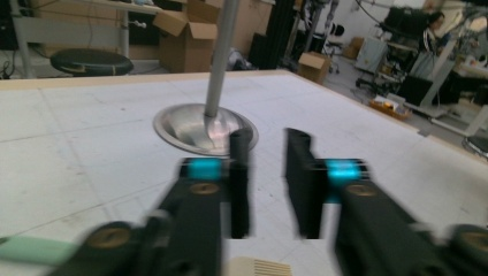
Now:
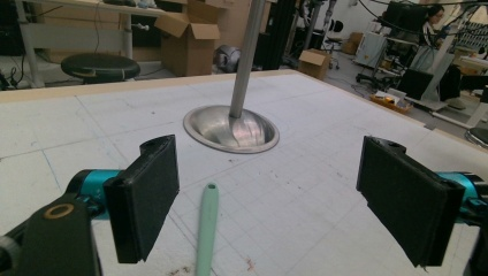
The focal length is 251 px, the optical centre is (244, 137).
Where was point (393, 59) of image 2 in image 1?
[393, 64]
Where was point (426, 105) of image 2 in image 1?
[425, 111]
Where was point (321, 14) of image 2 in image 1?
[322, 17]
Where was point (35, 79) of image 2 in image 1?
[27, 74]
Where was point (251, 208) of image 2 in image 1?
hidden
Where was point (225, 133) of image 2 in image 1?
[198, 134]
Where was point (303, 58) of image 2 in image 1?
[302, 60]
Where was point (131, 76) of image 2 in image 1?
[123, 73]
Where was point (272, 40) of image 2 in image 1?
[269, 41]
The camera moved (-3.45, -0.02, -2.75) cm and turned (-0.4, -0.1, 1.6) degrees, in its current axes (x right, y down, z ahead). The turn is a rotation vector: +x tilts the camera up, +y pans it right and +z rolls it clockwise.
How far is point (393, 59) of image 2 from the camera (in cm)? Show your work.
Same point in image 1: (393, 64)
Lens distortion: small
With the camera's turn undone = (393, 64) rotated by (0.4, 0.1, -1.6) degrees = (392, 58)
Parallax in x = 392 − 393 = -1 px, too small to triangulate
Depth ≈ 362.7 cm
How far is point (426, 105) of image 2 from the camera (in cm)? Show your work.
Same point in image 1: (425, 111)
Lens distortion: small
With the camera's turn undone = (425, 111) rotated by (0.4, 0.1, -1.6) degrees = (425, 104)
Parallax in x = 425 − 426 = -1 px, too small to triangulate
Depth ≈ 304.7 cm
